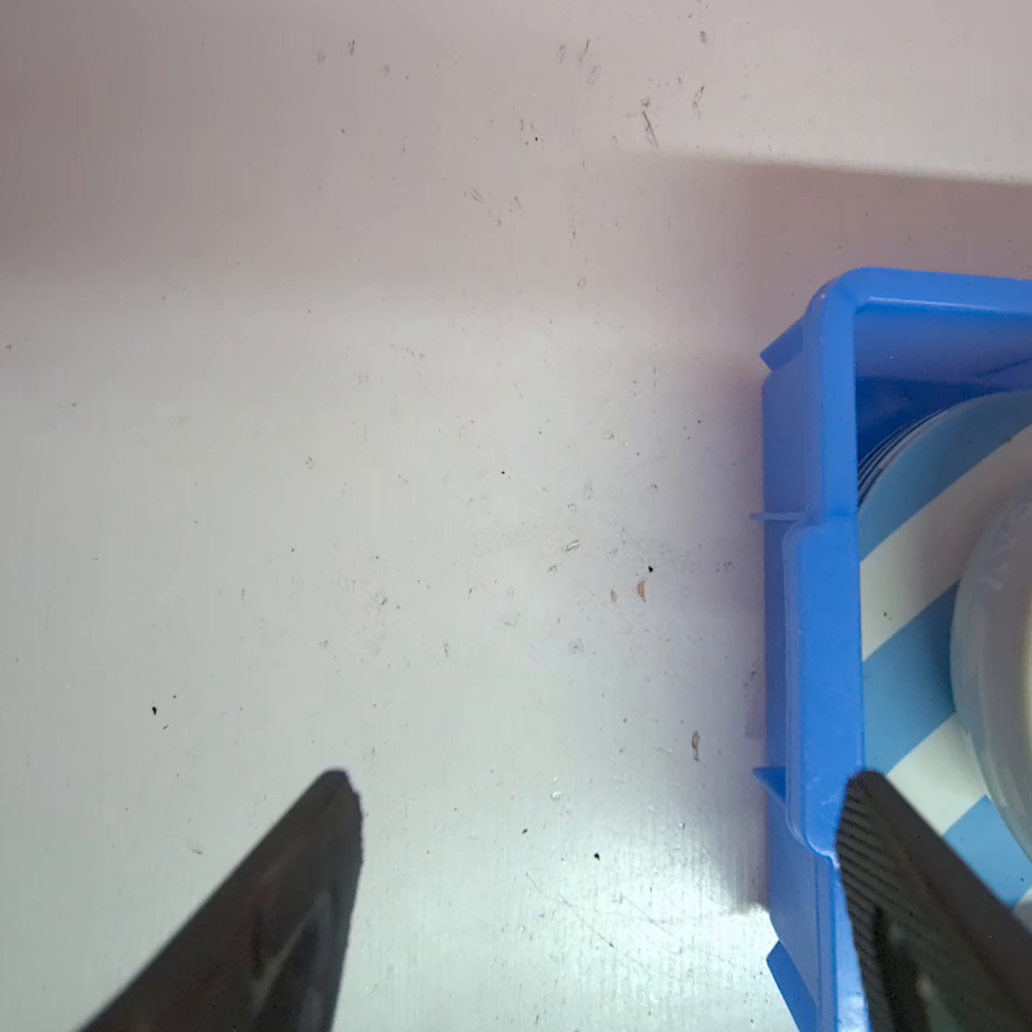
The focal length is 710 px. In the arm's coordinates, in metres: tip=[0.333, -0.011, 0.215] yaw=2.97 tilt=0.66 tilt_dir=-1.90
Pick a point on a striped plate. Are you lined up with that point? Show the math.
Striped plate: at (918, 539)
Where the gripper would land if lowered straight down: (535, 643)
Error right in the image ~ 0.143 m
Error up in the image ~ 0.038 m
Image right, in the arm's axes = (cos(yaw), sin(yaw)) = (cos(2.97), sin(2.97)) = (-0.985, 0.171)
Image up, in the arm's axes = (-sin(yaw), cos(yaw)) = (-0.171, -0.985)
Move = error right * image right + error up * image up = 0.143 * (-0.985, 0.171) + 0.038 * (-0.171, -0.985) = (-0.147, -0.013) m
Goal = tip + move = (0.333, -0.011) + (-0.147, -0.013) = (0.186, -0.024) m
Length of the move = sqrt((-0.147)**2 + (-0.013)**2) = 0.148 m
Lined up (within 0.02 m)? 0.148 >= 0.02, so no
